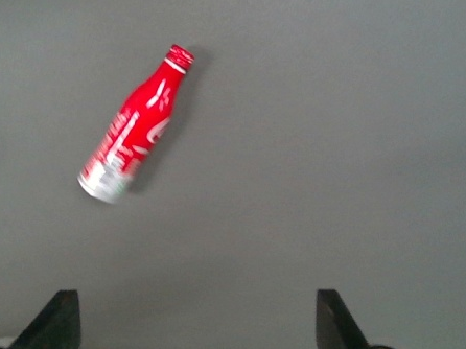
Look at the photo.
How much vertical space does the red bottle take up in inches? ~1.9 inches
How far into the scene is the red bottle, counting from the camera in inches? ~16.3 inches
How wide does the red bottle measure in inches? ~2.0 inches
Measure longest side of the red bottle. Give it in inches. ~7.4 inches
